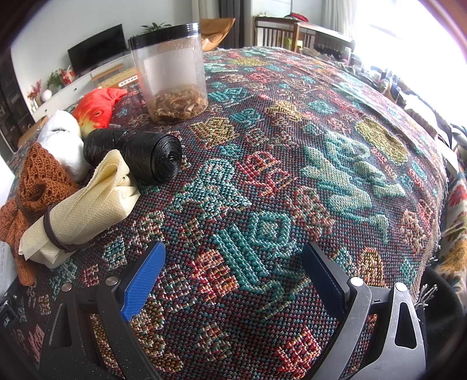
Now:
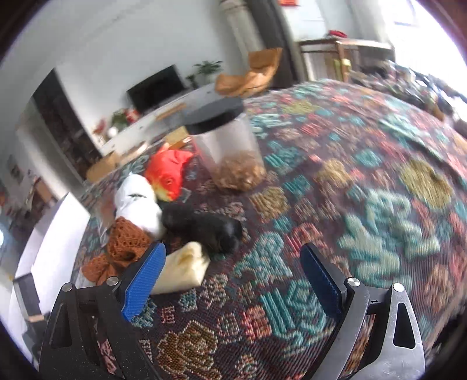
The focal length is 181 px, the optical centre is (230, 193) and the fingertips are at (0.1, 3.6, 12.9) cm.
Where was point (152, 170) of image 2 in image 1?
[81, 106]
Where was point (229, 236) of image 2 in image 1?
[167, 156]
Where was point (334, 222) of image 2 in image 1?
[293, 151]
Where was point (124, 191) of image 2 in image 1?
[47, 127]
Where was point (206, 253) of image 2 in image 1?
[135, 187]
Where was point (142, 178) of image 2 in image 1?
[69, 114]
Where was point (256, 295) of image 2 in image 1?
[207, 234]
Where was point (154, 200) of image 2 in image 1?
[79, 135]
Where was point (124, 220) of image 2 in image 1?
[39, 147]
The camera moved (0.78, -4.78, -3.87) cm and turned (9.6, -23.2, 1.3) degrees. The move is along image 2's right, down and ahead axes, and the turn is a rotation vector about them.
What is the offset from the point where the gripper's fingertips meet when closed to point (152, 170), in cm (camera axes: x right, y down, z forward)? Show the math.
Same point in image 1: (81, 106)
Lens distortion: too large to triangulate
Depth by eye ≈ 31.3 cm
Right of the camera ≈ -14.6 cm
Down from the camera ≈ -4.3 cm
Offset = (right, down, depth) − fingertips = (-14.6, -4.3, 31.3) − (0.1, 3.6, 12.9) = (-14.7, -7.9, 18.4) cm
Between the fingers? no
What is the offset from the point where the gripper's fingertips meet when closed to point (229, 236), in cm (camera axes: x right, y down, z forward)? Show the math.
Same point in image 1: (167, 156)
Lens distortion: small
Corrected for the turn = (167, 156) rotated by (-9.6, 23.2, -1.3) degrees = (243, 189)
Disparity in y = 189 − 236 = -47 px
Pixels from centre = 189 − 193 = -4 px
Depth = (focal length × move down − pixels from centre × move ahead) / disparity = (181 × (-4.78) − (-4) × (-3.87)) / (-47) = (-865.18 − 15.48) / (-47) = -880.66 / (-47) = 18.7 cm
Right of the camera = (x − centre x) × depth / focal length = (229 − 230) × 18.7 / 181 = -0.1 cm
Down from the camera = (y − centre y) × depth / focal length = (236 − 193) × 18.7 / 181 = 4.4 cm
Offset = (right, down, depth) − fingertips = (-0.1, 4.4, 18.7) − (0.1, 3.6, 12.9) = (-0.2, 0.8, 5.8) cm
Between the fingers? no
